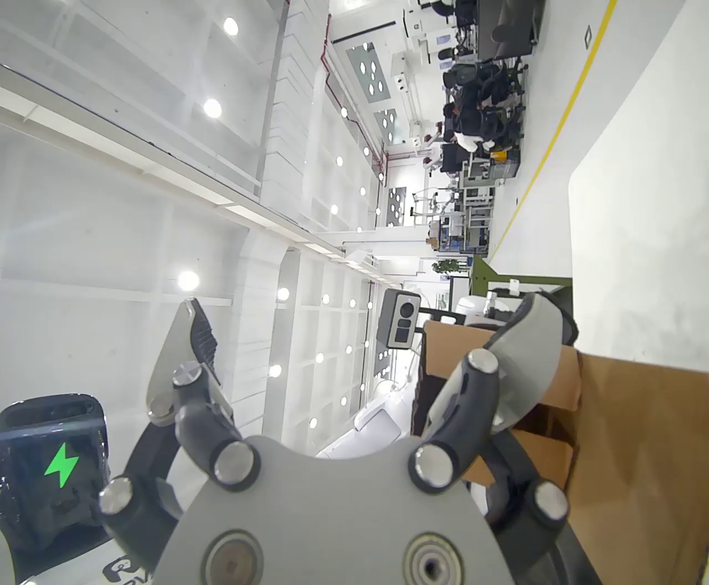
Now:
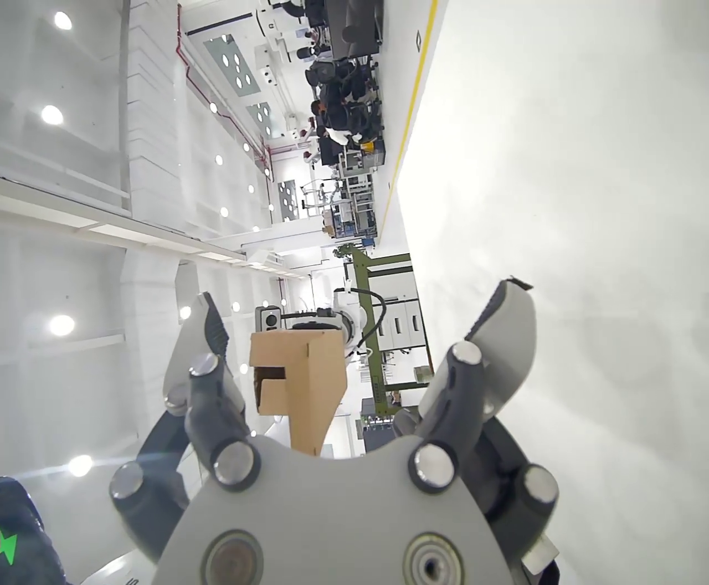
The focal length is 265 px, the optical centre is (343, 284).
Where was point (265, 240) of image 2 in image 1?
[366, 242]
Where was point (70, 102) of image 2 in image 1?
[228, 99]
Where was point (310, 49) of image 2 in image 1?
[453, 49]
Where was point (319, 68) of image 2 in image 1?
[459, 70]
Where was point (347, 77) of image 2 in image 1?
[489, 80]
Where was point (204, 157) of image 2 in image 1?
[327, 157]
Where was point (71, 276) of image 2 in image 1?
[204, 243]
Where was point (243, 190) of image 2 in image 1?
[356, 191]
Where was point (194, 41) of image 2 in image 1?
[337, 49]
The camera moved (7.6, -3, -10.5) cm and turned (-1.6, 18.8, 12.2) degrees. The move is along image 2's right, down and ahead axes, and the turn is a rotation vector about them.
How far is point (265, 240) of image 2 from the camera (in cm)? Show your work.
Match in image 1: (366, 242)
Lens distortion: small
Without the rotation = (366, 242) rotated by (1.6, -18.8, -12.2) degrees = (268, 238)
Shift in x = 268 - 265 = 3 px, too small to triangulate
Estimated depth ≈ 515.0 cm
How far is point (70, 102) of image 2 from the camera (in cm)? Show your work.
Match in image 1: (228, 99)
Lens distortion: too large to triangulate
Estimated depth ≈ 300.3 cm
